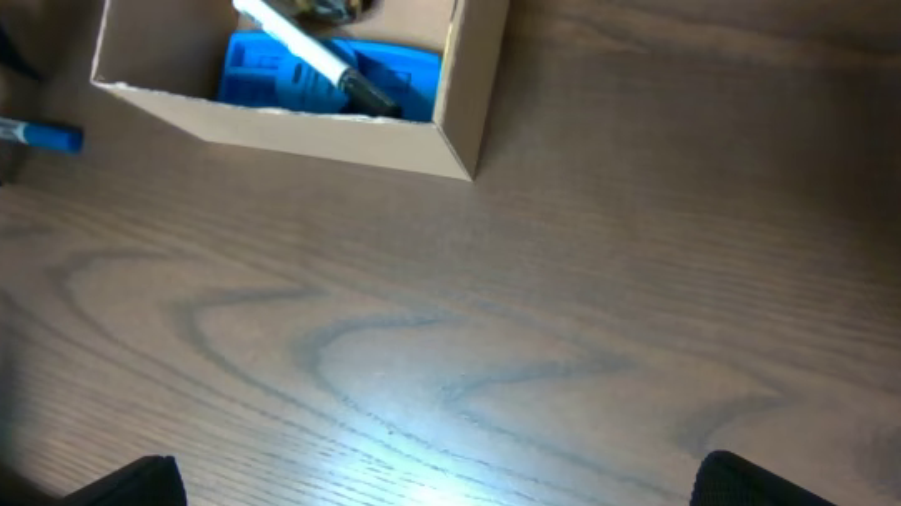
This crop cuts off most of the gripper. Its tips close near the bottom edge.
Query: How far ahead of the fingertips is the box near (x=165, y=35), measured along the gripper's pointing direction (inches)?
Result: 11in
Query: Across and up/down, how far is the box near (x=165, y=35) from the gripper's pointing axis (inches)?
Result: left: 6in, then up: 3in
